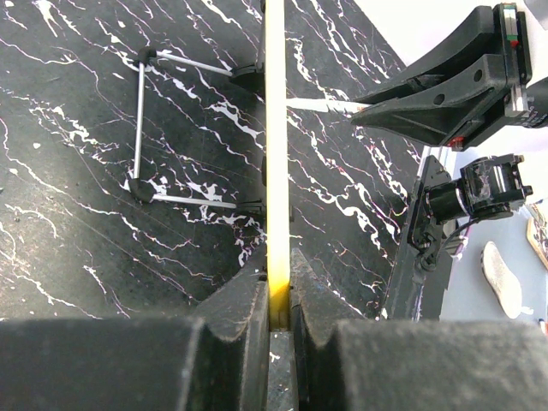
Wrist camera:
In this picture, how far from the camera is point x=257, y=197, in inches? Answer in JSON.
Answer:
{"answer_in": 16.1}
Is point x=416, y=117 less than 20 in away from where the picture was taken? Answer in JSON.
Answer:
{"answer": true}
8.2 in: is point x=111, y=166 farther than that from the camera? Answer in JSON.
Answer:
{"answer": true}
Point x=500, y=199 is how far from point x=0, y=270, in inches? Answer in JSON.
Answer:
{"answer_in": 21.8}
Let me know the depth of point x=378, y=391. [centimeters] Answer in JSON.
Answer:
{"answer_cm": 2.9}
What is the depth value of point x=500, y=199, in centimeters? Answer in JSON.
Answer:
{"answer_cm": 49.3}
